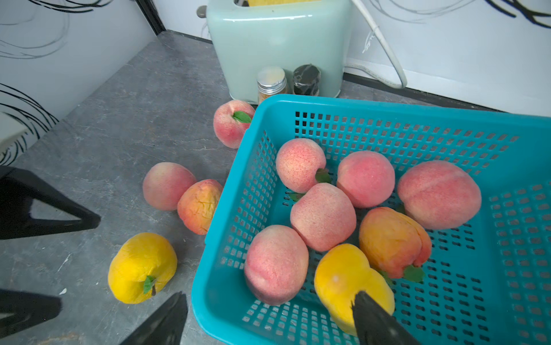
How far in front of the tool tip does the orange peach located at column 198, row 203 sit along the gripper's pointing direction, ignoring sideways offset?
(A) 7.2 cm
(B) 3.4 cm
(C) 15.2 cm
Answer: (C)
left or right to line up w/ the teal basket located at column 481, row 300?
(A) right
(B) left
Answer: (A)
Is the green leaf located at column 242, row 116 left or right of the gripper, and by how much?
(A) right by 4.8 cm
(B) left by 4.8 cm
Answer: (B)
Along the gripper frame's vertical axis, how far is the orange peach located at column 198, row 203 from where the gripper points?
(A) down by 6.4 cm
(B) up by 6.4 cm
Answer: (A)
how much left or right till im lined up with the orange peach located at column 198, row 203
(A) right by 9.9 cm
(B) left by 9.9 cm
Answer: (B)
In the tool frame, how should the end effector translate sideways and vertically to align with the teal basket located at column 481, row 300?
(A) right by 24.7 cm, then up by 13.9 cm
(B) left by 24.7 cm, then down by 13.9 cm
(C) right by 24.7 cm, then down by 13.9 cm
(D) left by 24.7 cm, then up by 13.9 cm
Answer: (C)
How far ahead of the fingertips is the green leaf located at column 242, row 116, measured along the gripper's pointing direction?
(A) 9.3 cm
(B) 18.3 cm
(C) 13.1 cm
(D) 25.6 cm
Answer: (D)
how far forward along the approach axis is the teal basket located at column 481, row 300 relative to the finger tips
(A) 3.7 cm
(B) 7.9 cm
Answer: (B)
